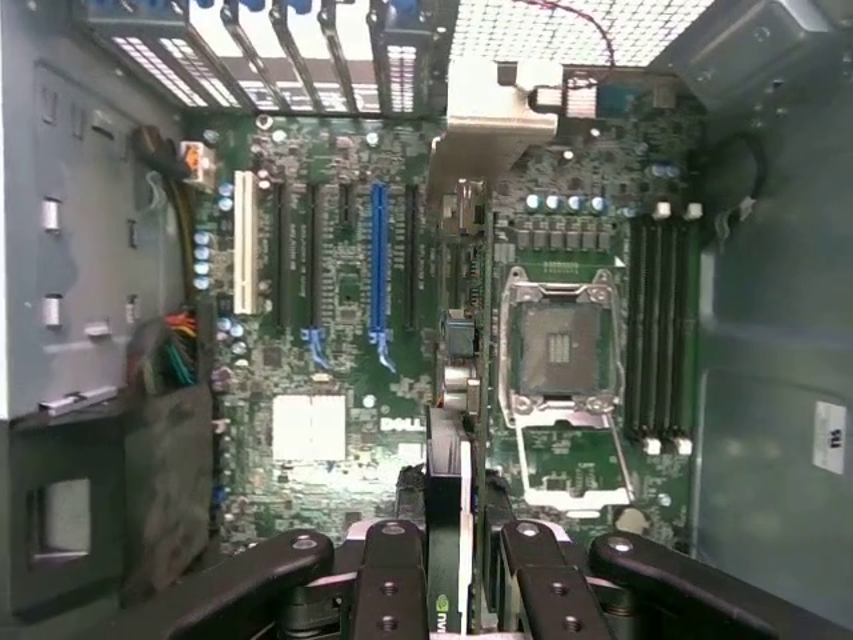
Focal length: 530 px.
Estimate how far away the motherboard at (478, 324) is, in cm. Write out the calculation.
Physical span ≈ 30.0 cm
Edges: (219, 330), (692, 320)
Span in the image = √((692 − 219)² + (330 − 320)²) = 473 px
Distance from the camera = focal length × physical span / span in the image = 530 × 30.0 / 473 = 33.6 cm
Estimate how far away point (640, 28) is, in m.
0.251
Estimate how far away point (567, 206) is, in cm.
32.7
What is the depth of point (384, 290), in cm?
32.8
